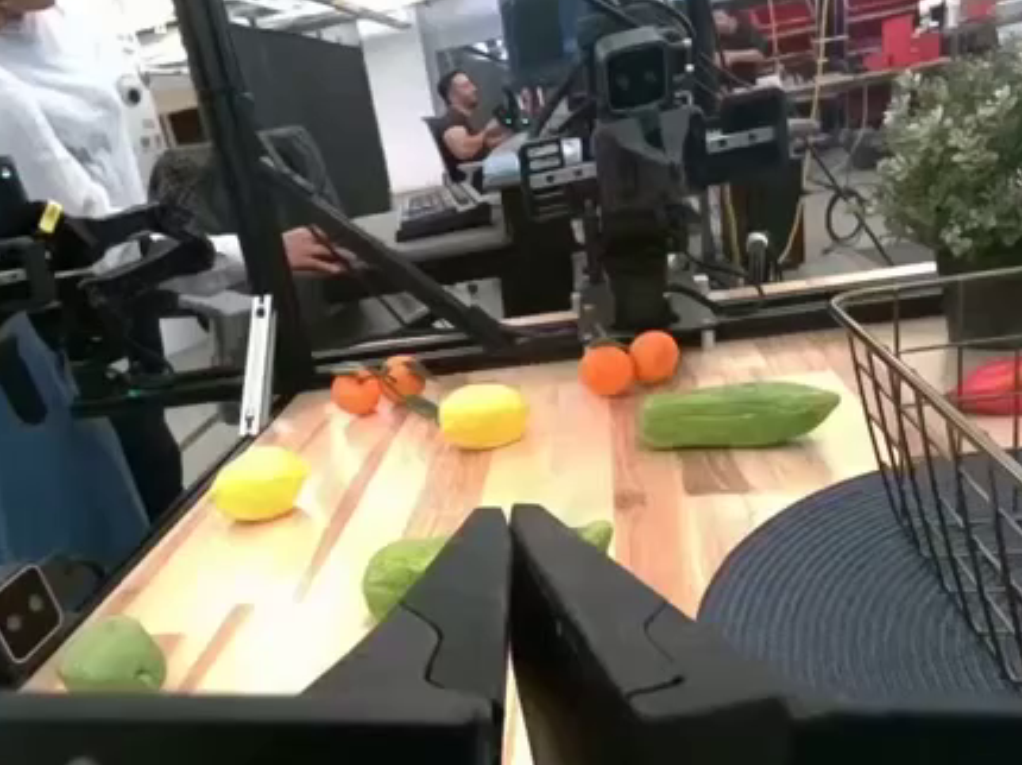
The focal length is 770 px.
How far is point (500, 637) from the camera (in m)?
0.068
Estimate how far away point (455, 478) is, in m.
0.504
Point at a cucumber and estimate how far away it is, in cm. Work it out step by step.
Position in the image: (754, 414)
Edge pixels: (639, 417), (830, 412)
Apparent size = √((830 - 639)² + (417 - 412)²) = 191 px
Physical size ≈ 11.2 cm
Depth = focal length · physical size / apparent size = 770 · 11.2 / 191 = 45.2 cm
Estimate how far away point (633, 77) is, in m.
0.508
